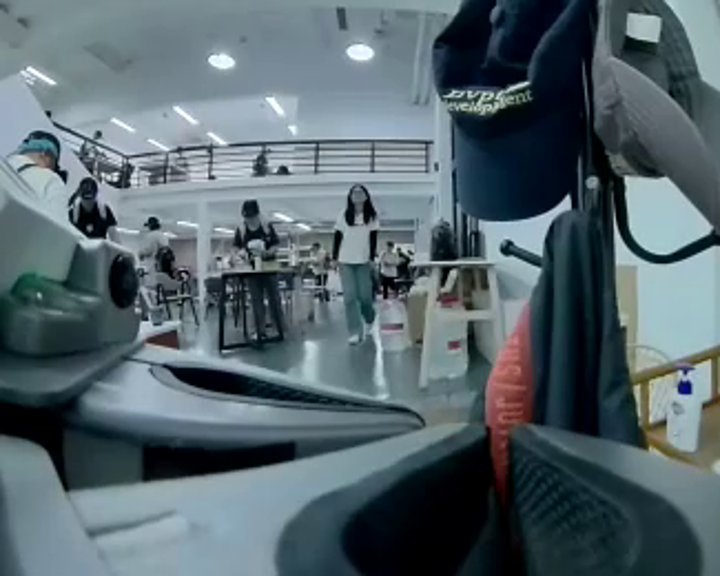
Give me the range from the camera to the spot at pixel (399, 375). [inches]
Around 90.9 inches.
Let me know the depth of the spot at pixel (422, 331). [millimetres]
Around 2906 millimetres.
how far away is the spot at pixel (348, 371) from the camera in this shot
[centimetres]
Around 253.0 centimetres.
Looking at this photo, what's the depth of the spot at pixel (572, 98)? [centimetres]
Around 21.1 centimetres.
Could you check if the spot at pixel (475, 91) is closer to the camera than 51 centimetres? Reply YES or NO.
YES.
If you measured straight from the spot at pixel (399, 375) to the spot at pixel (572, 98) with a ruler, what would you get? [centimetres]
Around 223.5 centimetres.
